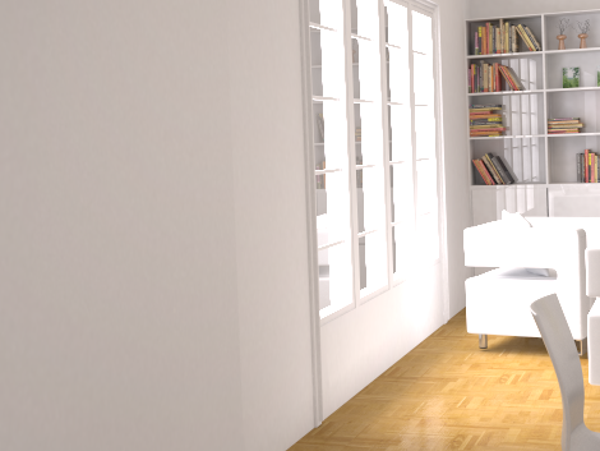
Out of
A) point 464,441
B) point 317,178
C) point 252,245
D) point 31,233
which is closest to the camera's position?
point 31,233

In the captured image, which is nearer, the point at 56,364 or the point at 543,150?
the point at 56,364

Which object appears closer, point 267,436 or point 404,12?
point 267,436

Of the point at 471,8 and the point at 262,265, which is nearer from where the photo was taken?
the point at 262,265

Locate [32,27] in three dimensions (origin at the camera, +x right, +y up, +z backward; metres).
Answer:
(-0.72, 0.54, -3.01)

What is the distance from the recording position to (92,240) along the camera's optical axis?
3324 mm

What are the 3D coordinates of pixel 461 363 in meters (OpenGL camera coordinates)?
(1.04, -0.89, -7.41)

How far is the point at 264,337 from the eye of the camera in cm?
520

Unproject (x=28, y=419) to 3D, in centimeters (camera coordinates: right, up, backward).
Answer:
(-72, -52, -299)

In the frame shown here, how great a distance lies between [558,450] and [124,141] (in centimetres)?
284

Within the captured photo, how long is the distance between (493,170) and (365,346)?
12.2 feet

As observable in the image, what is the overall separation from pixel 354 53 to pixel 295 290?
1.86 meters

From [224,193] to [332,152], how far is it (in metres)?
2.18

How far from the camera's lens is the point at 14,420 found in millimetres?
2931

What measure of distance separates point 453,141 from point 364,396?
348 cm

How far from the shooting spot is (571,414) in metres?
3.76

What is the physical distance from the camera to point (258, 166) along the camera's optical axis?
515 cm

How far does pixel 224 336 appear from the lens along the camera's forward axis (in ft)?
14.0

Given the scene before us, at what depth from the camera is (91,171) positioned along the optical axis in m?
3.32

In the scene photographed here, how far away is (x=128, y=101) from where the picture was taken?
11.6 feet

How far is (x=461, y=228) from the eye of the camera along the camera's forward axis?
9716 millimetres

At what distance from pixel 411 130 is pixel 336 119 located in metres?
1.68

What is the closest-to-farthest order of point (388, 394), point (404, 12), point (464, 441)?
1. point (464, 441)
2. point (388, 394)
3. point (404, 12)
